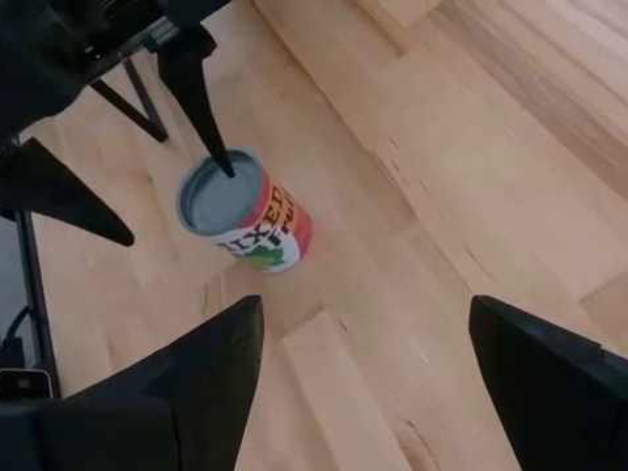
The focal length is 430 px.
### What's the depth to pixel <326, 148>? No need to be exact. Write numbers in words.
three hundred sixty-one millimetres

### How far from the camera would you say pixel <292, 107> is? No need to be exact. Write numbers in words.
three hundred ninety-three millimetres

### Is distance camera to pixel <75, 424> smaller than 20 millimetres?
no

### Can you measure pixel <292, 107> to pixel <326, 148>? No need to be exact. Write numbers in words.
sixty-one millimetres

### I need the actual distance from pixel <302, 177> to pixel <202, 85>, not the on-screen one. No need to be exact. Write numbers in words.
one hundred fifty-nine millimetres

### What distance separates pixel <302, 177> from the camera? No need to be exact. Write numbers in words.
three hundred fifty-nine millimetres

